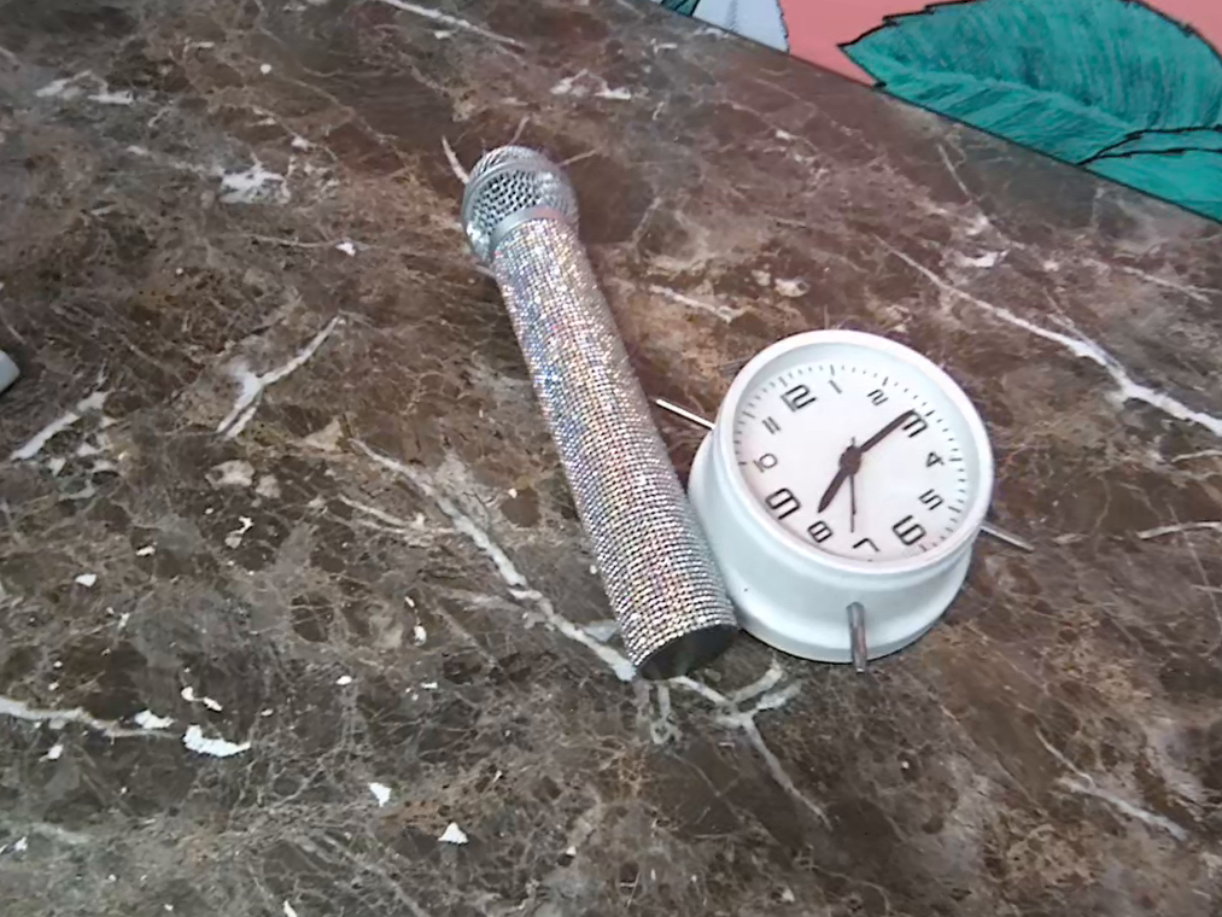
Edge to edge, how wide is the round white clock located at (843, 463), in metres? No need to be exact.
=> 0.10 m.
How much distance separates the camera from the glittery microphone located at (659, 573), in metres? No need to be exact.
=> 0.28 m.
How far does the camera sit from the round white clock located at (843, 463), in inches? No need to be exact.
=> 12 in.
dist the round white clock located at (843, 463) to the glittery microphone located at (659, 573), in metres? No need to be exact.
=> 0.08 m.
